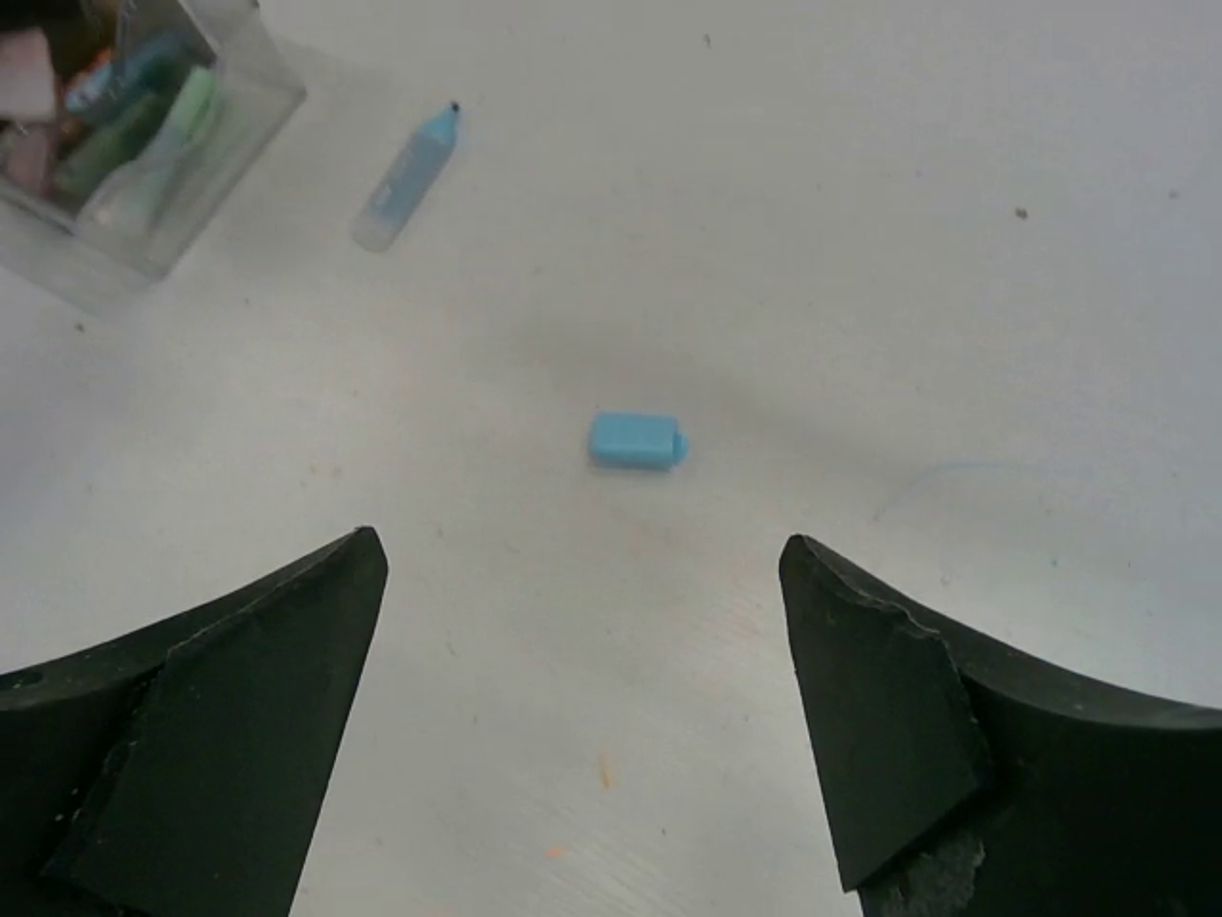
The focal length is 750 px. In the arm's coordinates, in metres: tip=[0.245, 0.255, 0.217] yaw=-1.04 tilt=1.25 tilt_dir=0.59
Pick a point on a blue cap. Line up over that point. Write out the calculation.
Blue cap: at (634, 440)
Where the gripper would land: (664, 663)
Gap right in the picture ~ -0.011 m
Gap up in the picture ~ 0.099 m
Picture right, in the arm's axes = (cos(yaw), sin(yaw)) = (cos(-1.04), sin(-1.04)) = (0.506, -0.862)
Picture up, in the arm's axes = (-sin(yaw), cos(yaw)) = (0.862, 0.506)
Move = gap right * picture right + gap up * picture up = -0.011 * (0.506, -0.862) + 0.099 * (0.862, 0.506) = (0.080, 0.060) m
New position = tip + move = (0.245, 0.255) + (0.080, 0.060) = (0.325, 0.315) m
Distance to move = sqrt(0.080**2 + 0.060**2) = 0.100 m
Lined up already (within 0.02 m)? 0.100 >= 0.02, so no
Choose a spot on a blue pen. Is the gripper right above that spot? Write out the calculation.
Blue pen: at (409, 174)
Where the gripper would land: (664, 663)
Gap right in the picture ~ -0.140 m
Gap up in the picture ~ 0.269 m
Picture right, in the arm's axes = (cos(yaw), sin(yaw)) = (cos(-1.04), sin(-1.04)) = (0.506, -0.862)
Picture up, in the arm's axes = (-sin(yaw), cos(yaw)) = (0.862, 0.506)
Move = gap right * picture right + gap up * picture up = -0.140 * (0.506, -0.862) + 0.269 * (0.862, 0.506) = (0.161, 0.257) m
New position = tip + move = (0.245, 0.255) + (0.161, 0.257) = (0.406, 0.512) m
Distance to move = sqrt(0.161**2 + 0.257**2) = 0.303 m
Lined up (within 0.02 m)? 0.303 >= 0.02, so no
